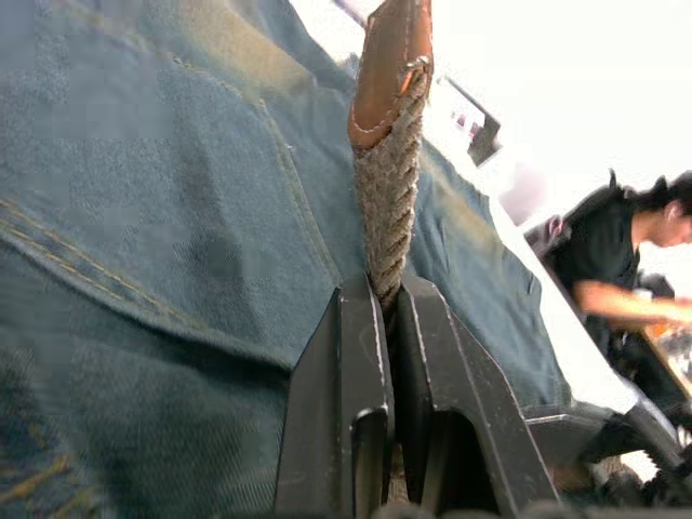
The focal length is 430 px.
Tell me the distance from the viewpoint to the spot at pixel (256,197). Give it in cm.
about 20.0 cm

Quick one: depth of the spot at pixel (269,205) (cm)?
about 20.4 cm

what is distance between the spot at pixel (269,205) and the spot at pixel (674,437)
Give it in cm.
about 20.5 cm

Which one's further back, the spot at pixel (626,385) or the spot at pixel (250,240)?
the spot at pixel (626,385)

